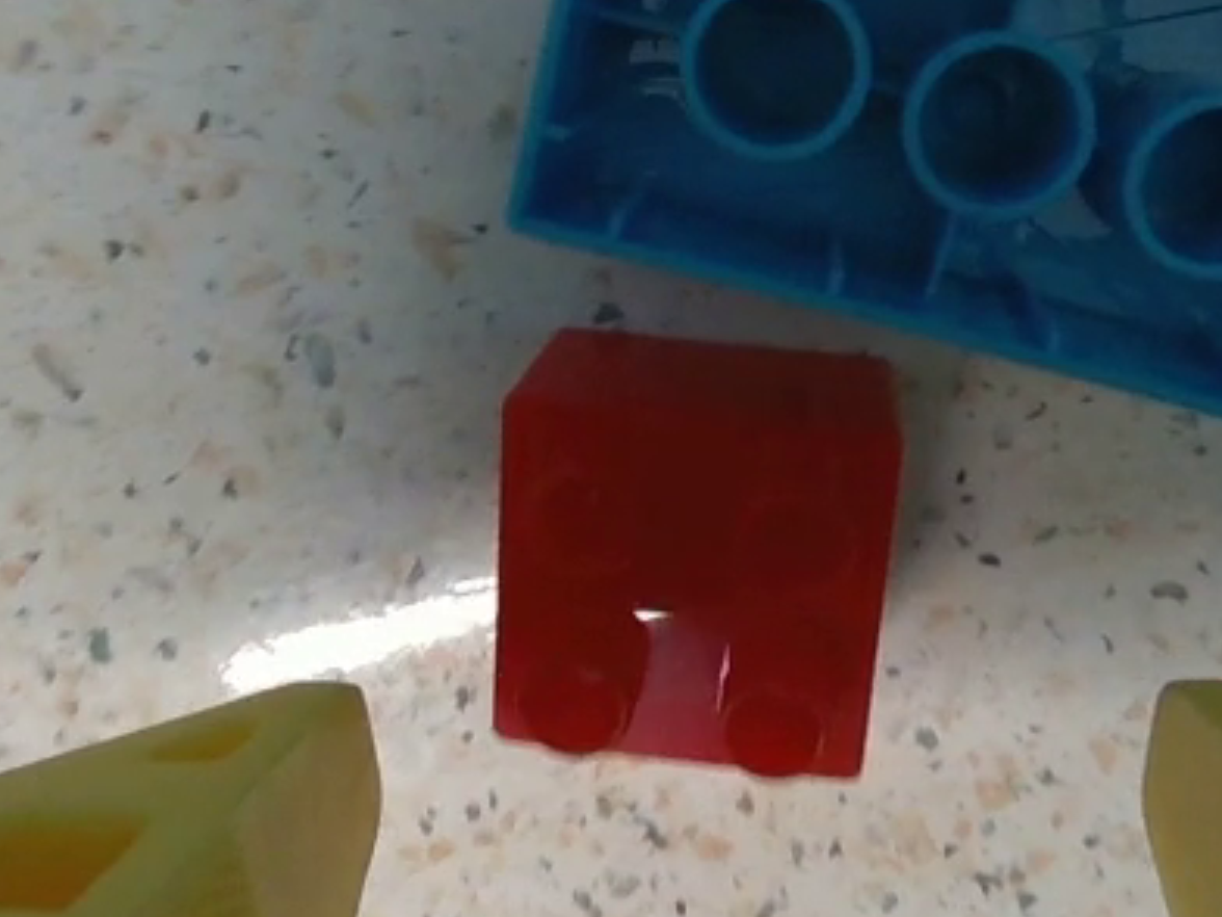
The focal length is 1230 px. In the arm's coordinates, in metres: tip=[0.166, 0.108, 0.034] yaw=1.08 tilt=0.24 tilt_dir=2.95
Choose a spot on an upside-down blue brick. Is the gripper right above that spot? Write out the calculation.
Upside-down blue brick: at (1017, 104)
Going straight down, the gripper lands at: (762, 710)
Gap right in the picture: about 0.020 m
Gap up in the picture: about 0.047 m
Picture right, in the arm's axes = (cos(yaw), sin(yaw)) = (cos(1.08), sin(1.08)) = (0.471, 0.882)
Picture up, in the arm's axes = (-sin(yaw), cos(yaw)) = (-0.882, 0.471)
Move = gap right * picture right + gap up * picture up = 0.020 * (0.471, 0.882) + 0.047 * (-0.882, 0.471) = (-0.032, 0.040) m
New position = tip + move = (0.166, 0.108) + (-0.032, 0.040) = (0.134, 0.148) m
Distance to move = sqrt((-0.032)^2 + 0.040^2) = 0.051 m
Lined up (within 0.02 m)? 0.051 >= 0.02, so no
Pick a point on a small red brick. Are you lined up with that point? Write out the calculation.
Small red brick: at (696, 547)
Going straight down, the gripper lands at: (762, 710)
Gap right in the picture: about -0.005 m
Gap up in the picture: about 0.014 m
Picture right, in the arm's axes = (cos(yaw), sin(yaw)) = (cos(1.08), sin(1.08)) = (0.471, 0.882)
Picture up, in the arm's axes = (-sin(yaw), cos(yaw)) = (-0.882, 0.471)
Move = gap right * picture right + gap up * picture up = -0.005 * (0.471, 0.882) + 0.014 * (-0.882, 0.471) = (-0.015, 0.002) m
New position = tip + move = (0.166, 0.108) + (-0.015, 0.002) = (0.151, 0.110) m
Distance to move = sqrt((-0.015)^2 + 0.002^2) = 0.015 m
Lined up (within 0.02 m)? 0.015 < 0.02, so yes
